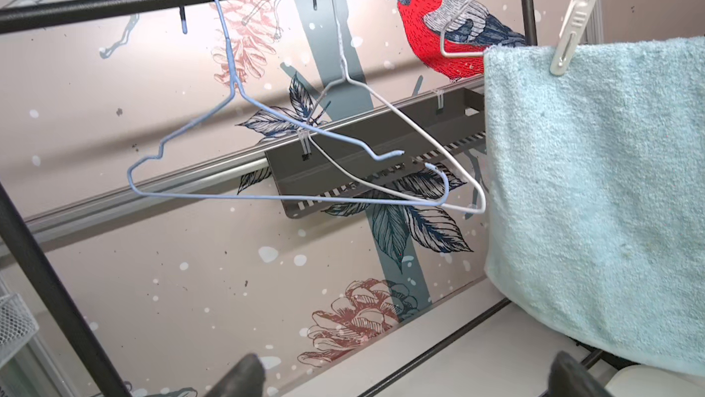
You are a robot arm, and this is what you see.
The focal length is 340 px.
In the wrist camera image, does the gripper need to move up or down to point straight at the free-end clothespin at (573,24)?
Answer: Up.
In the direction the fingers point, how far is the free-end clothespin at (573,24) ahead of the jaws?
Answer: About 0.218 metres.
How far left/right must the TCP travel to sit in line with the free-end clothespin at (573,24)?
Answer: 0.131 metres right.
